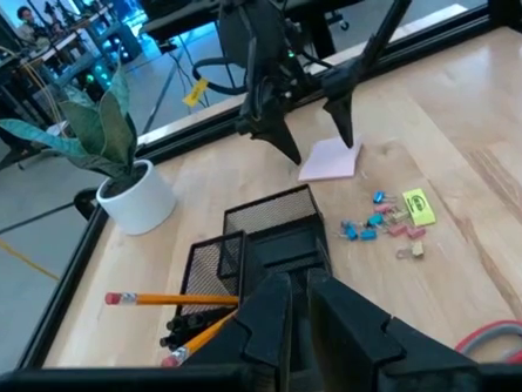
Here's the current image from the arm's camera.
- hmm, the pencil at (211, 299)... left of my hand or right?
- Left, no doubt.
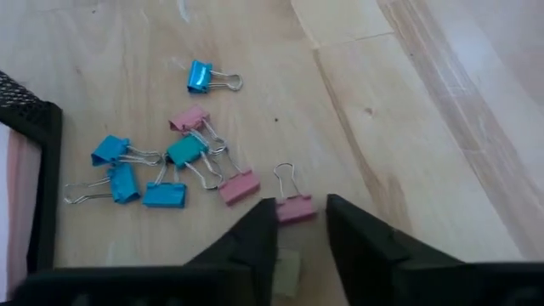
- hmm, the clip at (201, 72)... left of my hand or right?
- Left, no doubt.
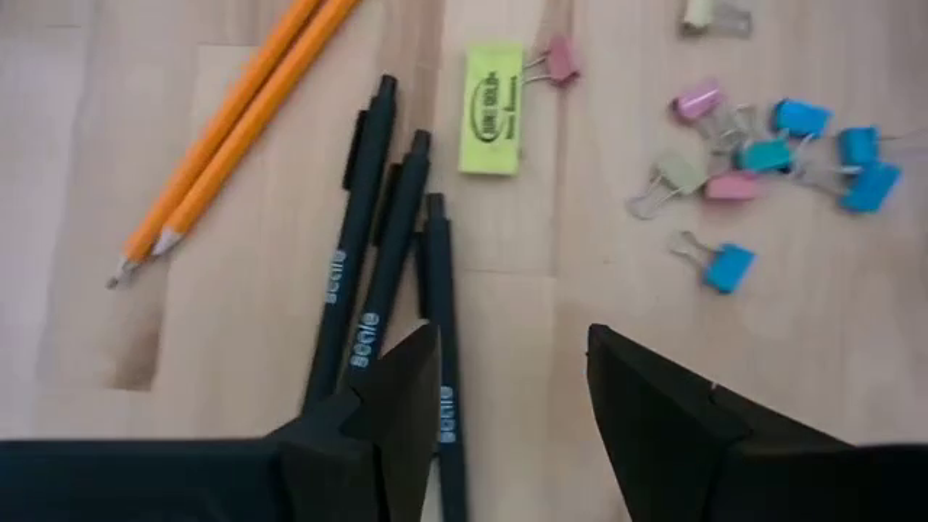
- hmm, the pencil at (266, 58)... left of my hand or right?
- Left, no doubt.
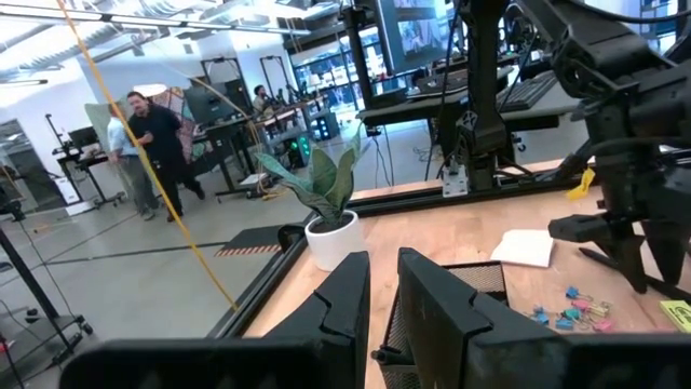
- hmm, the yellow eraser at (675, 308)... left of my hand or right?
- Right, no doubt.
